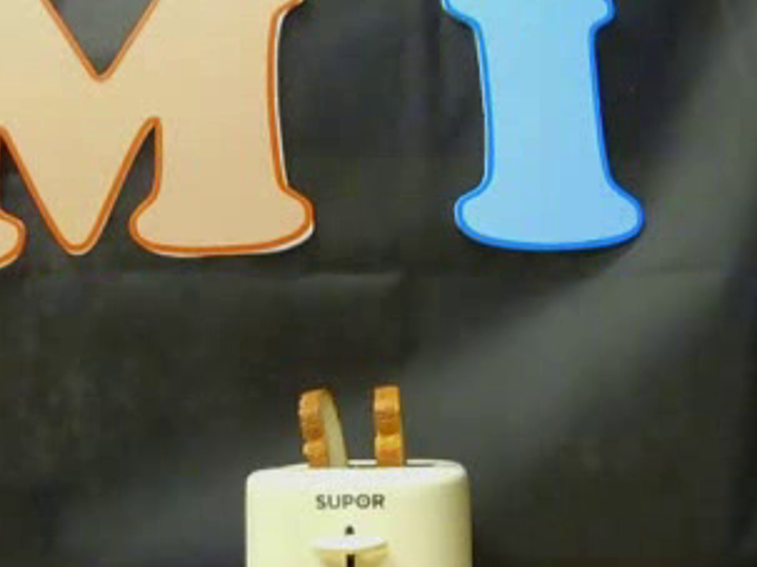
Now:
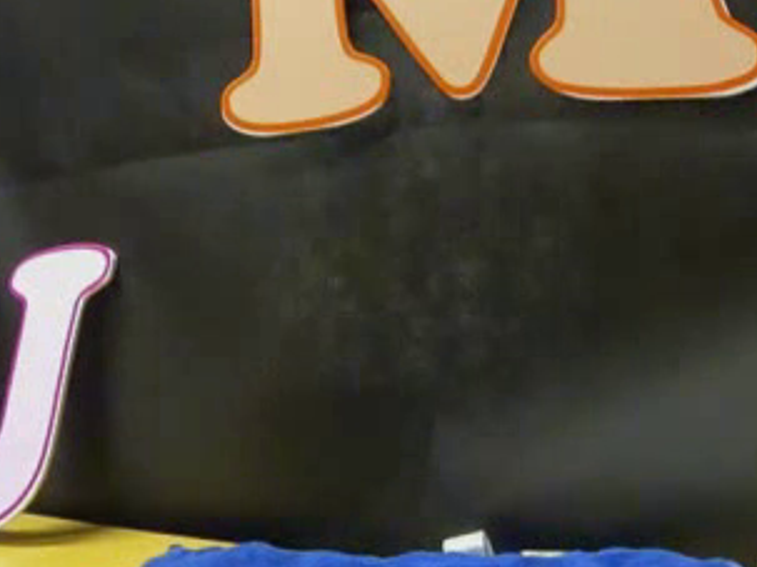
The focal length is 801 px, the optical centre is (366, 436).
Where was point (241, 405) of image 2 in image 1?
out of view
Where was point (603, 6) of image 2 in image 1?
[191, 178]
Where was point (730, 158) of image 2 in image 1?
[279, 298]
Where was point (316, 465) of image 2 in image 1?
out of view
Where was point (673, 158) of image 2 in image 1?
[231, 299]
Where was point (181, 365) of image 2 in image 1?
out of view
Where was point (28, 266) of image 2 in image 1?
out of view
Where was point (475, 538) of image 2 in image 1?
out of view
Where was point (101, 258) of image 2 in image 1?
out of view
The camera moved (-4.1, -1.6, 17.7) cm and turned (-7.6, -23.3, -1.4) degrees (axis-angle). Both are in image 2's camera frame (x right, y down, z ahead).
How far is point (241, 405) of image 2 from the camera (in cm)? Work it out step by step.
Same point in image 1: out of view, so can't triangulate
Estimated depth: about 65.4 cm
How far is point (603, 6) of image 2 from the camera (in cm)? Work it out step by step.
Same point in image 1: (191, 178)
Lens distortion: too large to triangulate
Estimated depth: about 46.1 cm
